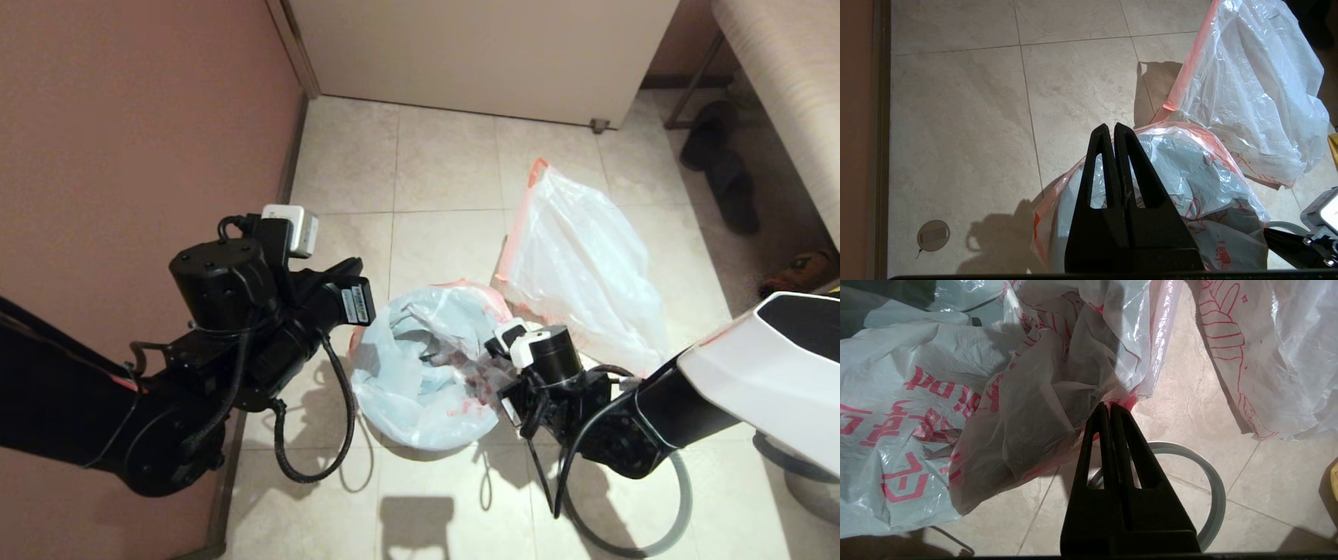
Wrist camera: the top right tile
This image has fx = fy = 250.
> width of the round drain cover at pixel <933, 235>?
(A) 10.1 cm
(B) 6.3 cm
B
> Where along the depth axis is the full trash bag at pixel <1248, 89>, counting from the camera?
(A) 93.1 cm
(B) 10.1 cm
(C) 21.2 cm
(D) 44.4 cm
D
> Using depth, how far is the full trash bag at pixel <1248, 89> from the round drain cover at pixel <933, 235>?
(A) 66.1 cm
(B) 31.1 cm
A
